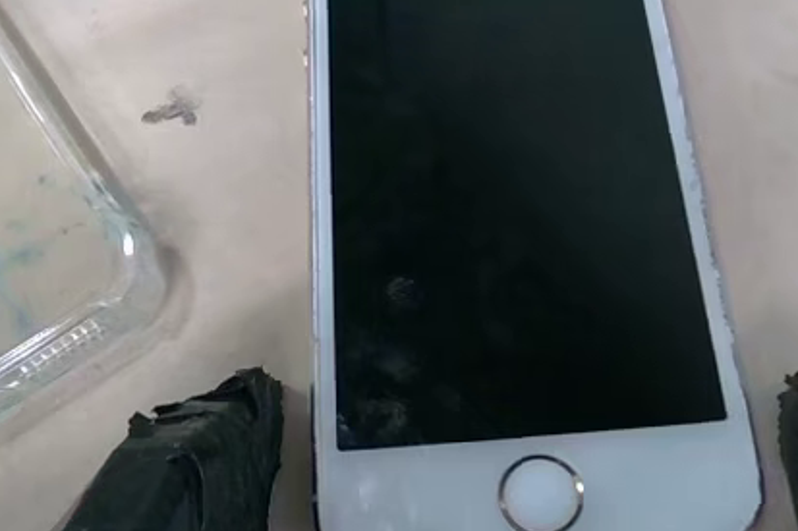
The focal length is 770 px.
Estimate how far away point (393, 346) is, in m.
0.098
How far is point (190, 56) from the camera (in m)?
0.124
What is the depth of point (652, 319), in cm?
10.0
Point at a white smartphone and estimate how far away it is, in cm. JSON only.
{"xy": [530, 406], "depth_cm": 9.6}
